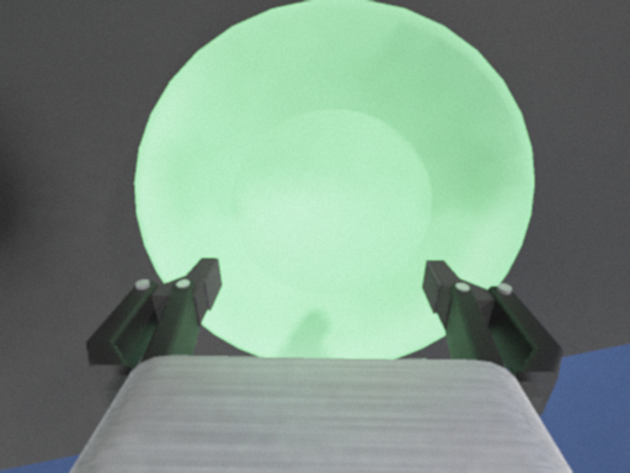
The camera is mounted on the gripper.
what depth is the plate located at (334, 176) at -> Around 7.0 inches
The point at (415, 278) from the plate located at (334, 176), distance? -> Around 3.0 inches
camera to the point at (614, 453) distance pls -> Around 71.8 inches
Need to know if the point at (262, 70) is further from the camera than the point at (581, 206). Write 1 for yes and 0 for no. -> 0
Estimate the distance between the camera and the point at (407, 180). -> Around 7.0 inches
Looking at this photo, is the point at (562, 10) or the point at (415, 278) farther from where the picture was taken? -> The point at (415, 278)
How far into the scene is the point at (282, 78), counting from the camera? -> Around 5.9 inches
